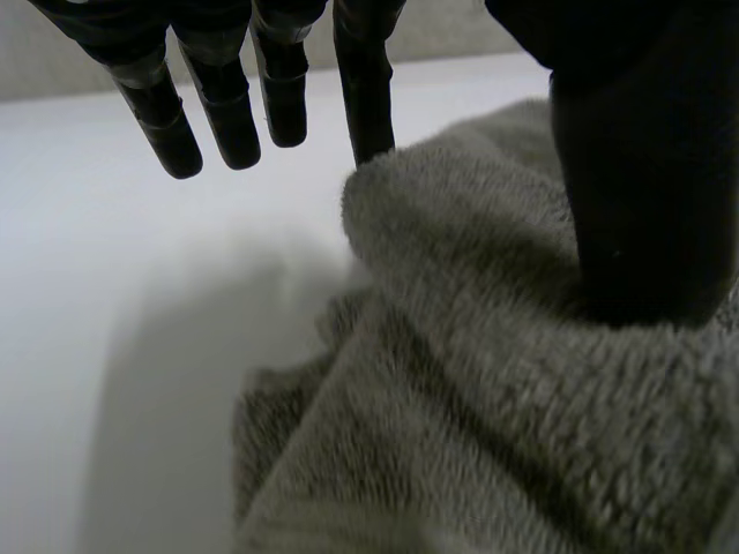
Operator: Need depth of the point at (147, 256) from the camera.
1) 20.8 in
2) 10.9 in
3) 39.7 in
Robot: 2)
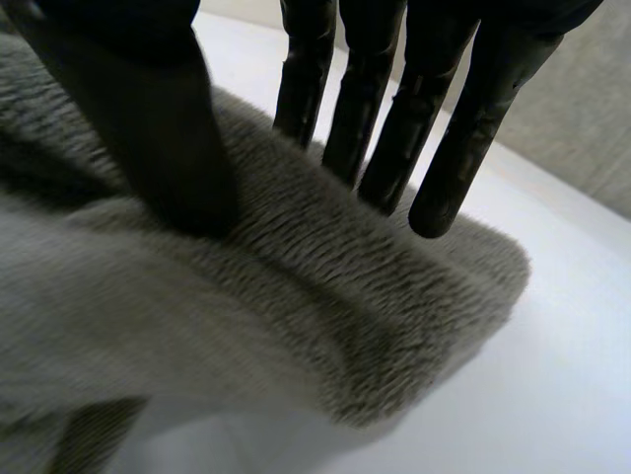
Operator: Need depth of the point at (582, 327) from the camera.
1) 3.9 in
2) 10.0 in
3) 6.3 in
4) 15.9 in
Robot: 2)
